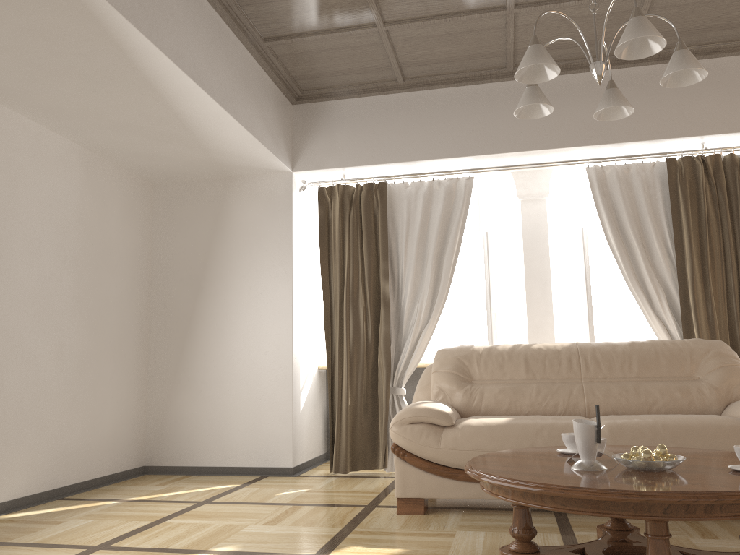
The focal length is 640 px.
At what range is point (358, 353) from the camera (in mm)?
4818

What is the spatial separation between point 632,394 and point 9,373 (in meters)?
3.54

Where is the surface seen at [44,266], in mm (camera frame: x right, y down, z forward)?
(-2017, -69, 3970)

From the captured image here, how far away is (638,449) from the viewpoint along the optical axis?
2112mm

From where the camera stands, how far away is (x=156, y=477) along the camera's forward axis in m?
4.74

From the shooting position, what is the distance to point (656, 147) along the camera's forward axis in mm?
4618

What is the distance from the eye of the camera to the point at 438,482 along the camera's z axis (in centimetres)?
332

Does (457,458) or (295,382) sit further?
(295,382)

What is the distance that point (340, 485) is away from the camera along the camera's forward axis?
13.8ft

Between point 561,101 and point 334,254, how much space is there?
2017 millimetres

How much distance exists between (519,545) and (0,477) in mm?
2877

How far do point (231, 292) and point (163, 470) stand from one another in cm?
145

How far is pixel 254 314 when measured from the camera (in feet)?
16.1

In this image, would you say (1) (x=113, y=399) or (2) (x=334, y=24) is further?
(1) (x=113, y=399)

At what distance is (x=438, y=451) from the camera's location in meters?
3.29

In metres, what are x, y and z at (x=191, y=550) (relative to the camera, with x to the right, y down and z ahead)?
(-0.76, 1.15, 2.71)

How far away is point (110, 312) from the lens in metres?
4.61

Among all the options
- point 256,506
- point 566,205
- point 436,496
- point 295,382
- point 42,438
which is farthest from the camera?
point 566,205

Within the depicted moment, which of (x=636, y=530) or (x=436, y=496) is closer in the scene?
(x=636, y=530)

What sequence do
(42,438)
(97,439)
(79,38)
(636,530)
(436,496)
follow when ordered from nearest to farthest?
(636,530) < (79,38) < (436,496) < (42,438) < (97,439)

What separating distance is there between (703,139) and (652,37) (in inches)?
104

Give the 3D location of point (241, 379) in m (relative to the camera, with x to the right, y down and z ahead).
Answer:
(-0.98, 0.77, 4.87)

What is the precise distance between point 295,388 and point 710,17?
375 cm
